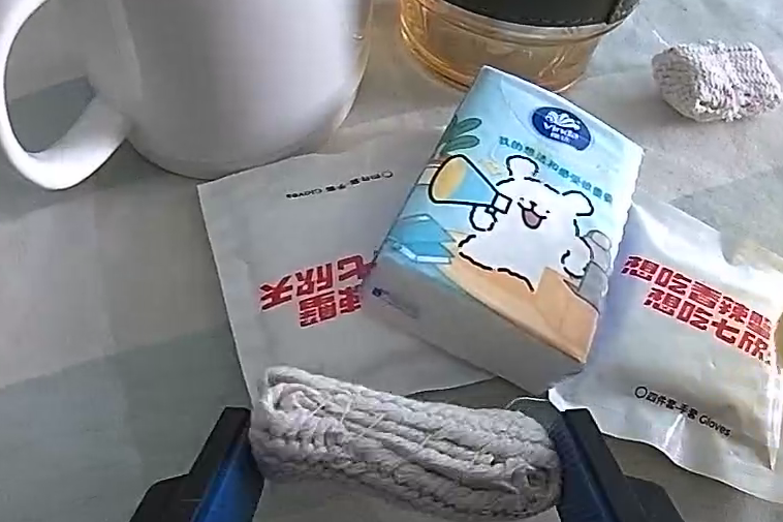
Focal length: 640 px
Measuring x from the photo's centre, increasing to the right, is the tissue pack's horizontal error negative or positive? positive
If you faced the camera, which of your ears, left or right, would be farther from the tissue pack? right
